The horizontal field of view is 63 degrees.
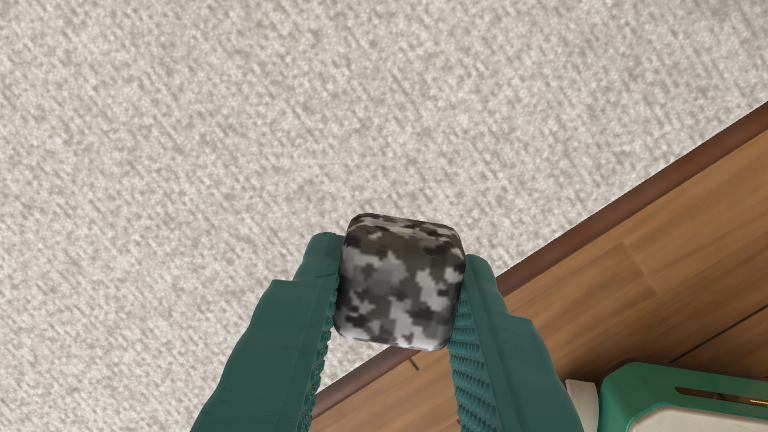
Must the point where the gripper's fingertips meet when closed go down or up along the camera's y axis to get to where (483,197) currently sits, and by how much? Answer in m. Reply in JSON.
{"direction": "up", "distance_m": 0.030}

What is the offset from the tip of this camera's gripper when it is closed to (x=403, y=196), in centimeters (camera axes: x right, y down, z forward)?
(0.6, -3.1, 12.2)

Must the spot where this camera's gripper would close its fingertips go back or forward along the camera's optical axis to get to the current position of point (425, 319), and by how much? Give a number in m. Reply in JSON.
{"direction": "back", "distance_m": 0.029}

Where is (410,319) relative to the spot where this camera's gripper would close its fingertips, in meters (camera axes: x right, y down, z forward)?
(0.004, 0.009, -0.029)

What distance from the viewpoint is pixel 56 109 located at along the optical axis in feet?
1.055

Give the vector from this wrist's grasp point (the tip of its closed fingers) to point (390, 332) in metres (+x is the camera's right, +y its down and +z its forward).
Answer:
(-0.002, 0.013, -0.027)

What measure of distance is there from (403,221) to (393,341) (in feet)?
0.119

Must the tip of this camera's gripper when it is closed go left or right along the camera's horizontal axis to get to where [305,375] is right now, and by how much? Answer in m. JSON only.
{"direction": "left", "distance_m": 0.019}

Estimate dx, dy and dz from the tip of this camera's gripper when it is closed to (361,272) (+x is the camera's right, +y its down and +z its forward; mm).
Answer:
(-10, -5, -32)

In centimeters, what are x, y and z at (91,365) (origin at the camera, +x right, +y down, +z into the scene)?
(-16.9, 8.6, 36.1)

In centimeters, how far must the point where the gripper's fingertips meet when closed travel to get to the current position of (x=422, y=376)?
102.9

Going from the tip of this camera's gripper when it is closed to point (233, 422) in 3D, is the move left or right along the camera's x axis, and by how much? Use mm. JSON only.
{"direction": "left", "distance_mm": 28}

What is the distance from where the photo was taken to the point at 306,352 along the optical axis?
127mm

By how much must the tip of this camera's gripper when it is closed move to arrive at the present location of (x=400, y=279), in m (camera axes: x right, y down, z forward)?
(0.001, -0.003, -0.032)

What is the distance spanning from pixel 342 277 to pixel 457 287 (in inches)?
1.29

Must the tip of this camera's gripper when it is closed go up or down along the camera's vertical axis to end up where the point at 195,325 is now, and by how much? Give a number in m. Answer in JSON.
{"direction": "down", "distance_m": 0.041}

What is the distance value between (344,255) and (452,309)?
0.035 m

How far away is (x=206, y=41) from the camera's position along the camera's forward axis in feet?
1.019

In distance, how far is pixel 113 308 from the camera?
351mm

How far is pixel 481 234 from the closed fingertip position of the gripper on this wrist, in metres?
0.136
